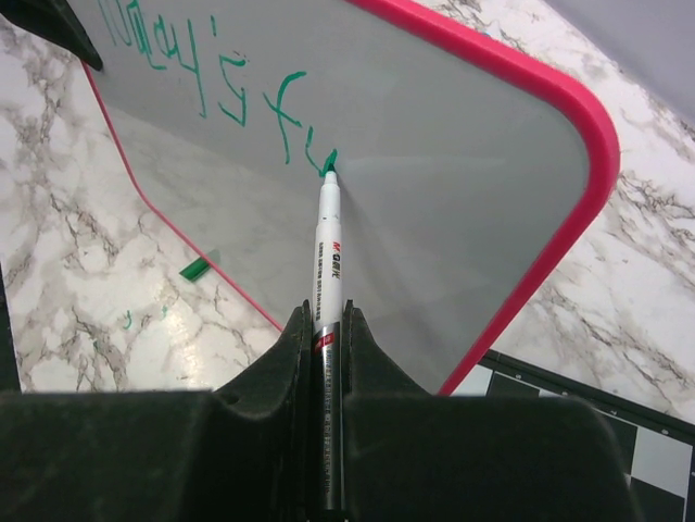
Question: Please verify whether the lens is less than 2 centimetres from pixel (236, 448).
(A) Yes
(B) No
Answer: B

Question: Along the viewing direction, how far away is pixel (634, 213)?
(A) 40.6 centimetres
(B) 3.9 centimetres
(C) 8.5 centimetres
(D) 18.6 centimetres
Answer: A

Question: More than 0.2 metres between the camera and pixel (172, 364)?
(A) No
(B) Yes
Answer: B

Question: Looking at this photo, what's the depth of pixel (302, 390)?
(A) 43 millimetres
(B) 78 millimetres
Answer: B

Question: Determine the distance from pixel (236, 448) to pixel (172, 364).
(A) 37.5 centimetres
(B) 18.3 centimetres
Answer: A

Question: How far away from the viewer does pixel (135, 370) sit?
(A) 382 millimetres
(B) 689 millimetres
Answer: A

